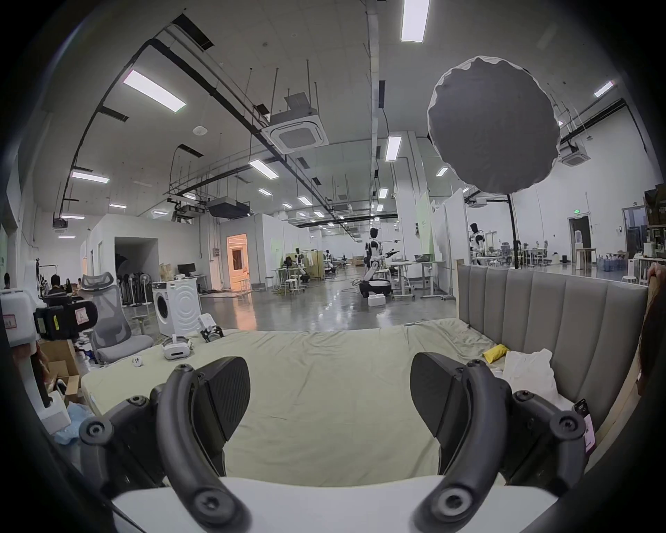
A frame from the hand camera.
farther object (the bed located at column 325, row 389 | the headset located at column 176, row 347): headset
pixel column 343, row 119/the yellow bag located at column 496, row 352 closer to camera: yellow bag located at column 496, row 352
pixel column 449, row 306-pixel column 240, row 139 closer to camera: pixel column 449, row 306
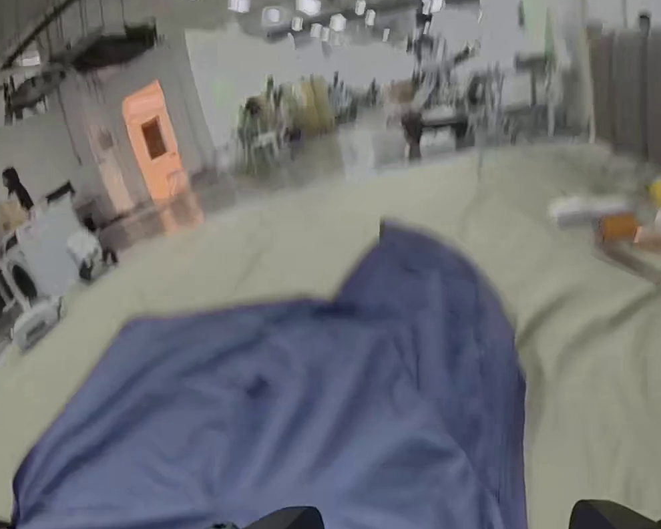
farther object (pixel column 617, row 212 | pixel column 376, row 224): pixel column 376, row 224
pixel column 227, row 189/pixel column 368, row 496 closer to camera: pixel column 368, row 496
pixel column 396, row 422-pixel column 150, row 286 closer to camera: pixel column 396, row 422
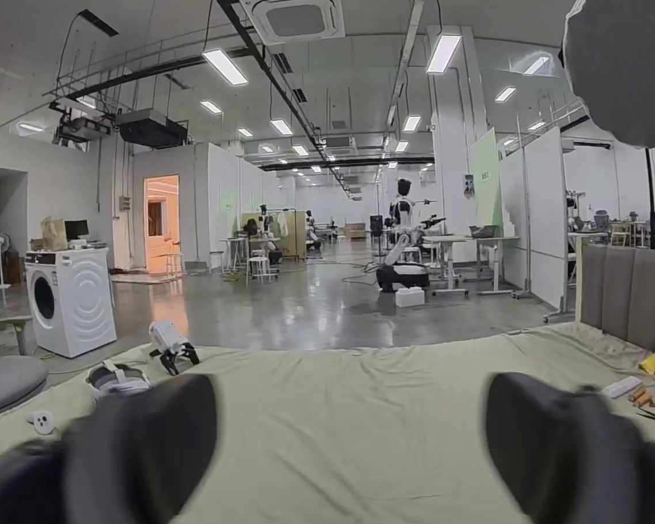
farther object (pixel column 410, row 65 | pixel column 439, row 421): pixel column 410, row 65
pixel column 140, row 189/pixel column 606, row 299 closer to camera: pixel column 606, row 299
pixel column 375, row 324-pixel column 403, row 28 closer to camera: pixel column 375, row 324
